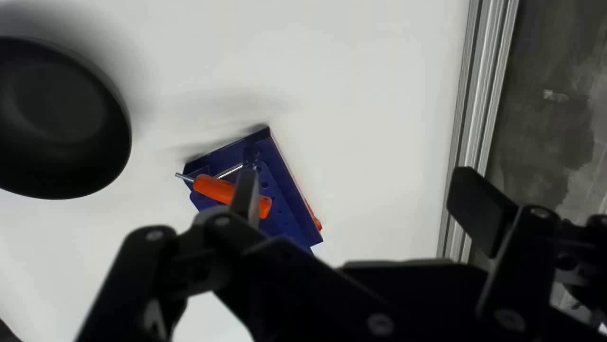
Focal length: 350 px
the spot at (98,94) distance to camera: 16 in
